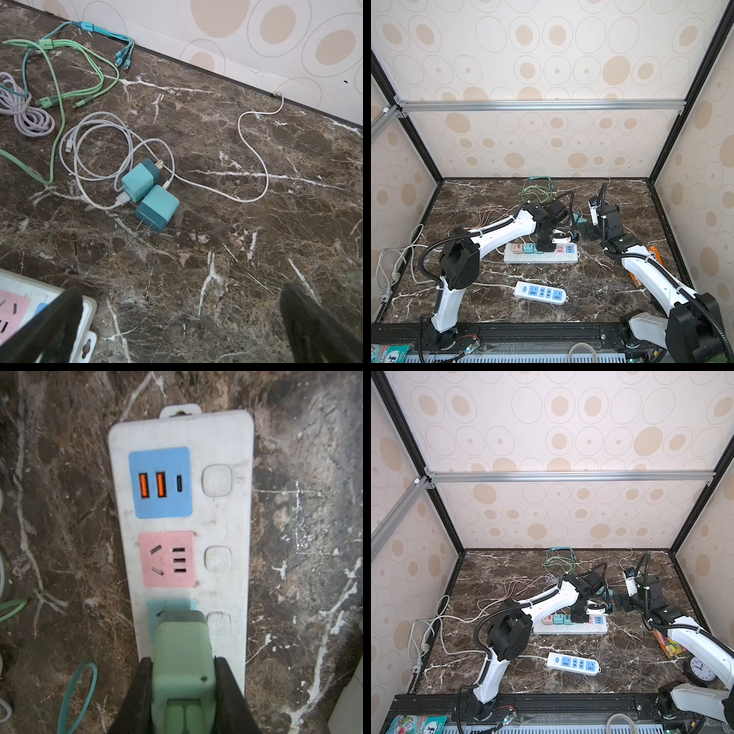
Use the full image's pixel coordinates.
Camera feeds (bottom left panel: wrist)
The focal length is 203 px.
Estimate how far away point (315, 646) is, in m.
0.164
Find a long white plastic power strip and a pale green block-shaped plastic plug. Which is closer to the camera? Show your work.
Long white plastic power strip: pixel (240, 522), depth ≈ 11.4 cm
Pale green block-shaped plastic plug: pixel (182, 647), depth ≈ 8.7 cm
Comparison: 8.7 < 11.4
Closer to the camera: pale green block-shaped plastic plug
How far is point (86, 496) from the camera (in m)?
0.151
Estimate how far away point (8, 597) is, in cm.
18.7
